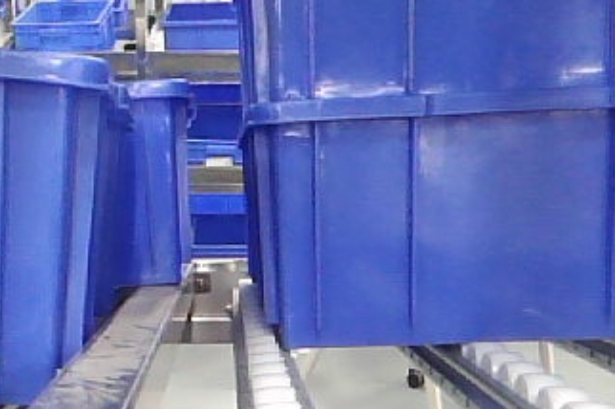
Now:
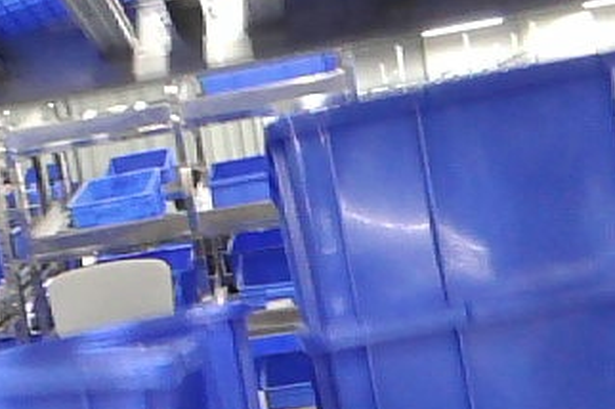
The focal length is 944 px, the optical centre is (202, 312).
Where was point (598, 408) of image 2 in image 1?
[540, 225]
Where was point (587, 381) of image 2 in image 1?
[534, 195]
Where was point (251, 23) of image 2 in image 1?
out of view
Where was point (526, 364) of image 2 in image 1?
[476, 168]
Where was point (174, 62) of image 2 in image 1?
out of view
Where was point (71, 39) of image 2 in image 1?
out of view
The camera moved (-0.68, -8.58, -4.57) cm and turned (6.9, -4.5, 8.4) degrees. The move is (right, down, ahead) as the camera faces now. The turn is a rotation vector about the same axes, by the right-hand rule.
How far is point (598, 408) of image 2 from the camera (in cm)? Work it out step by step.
In image 1: (540, 225)
Lens distortion: small
With the camera's turn undone = (540, 225) rotated by (-6.9, 4.5, -8.4) degrees = (615, 283)
Shift in y = 283 - 408 = -125 px
Pixels from centre = 283 - 312 = -29 px
Depth = (focal length * move down - pixels from centre * move ahead) / shift = (944 * (-8.58) - (-29) * (-4.57)) / (-125) = (-8099.52 - 132.53) / (-125) = -8232.05 / (-125) = 65.9 cm
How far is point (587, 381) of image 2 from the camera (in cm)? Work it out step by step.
In image 1: (534, 195)
Lens distortion: small
With the camera's turn undone = (534, 195) rotated by (-6.9, 4.5, -8.4) degrees = (603, 254)
Shift in y = 254 - 381 = -127 px
Pixels from centre = 254 - 312 = -58 px
Depth = (focal length * move down - pixels from centre * move ahead) / shift = (944 * (-8.58) - (-58) * (-4.57)) / (-127) = (-8099.52 - 265.06) / (-127) = -8364.58 / (-127) = 65.9 cm
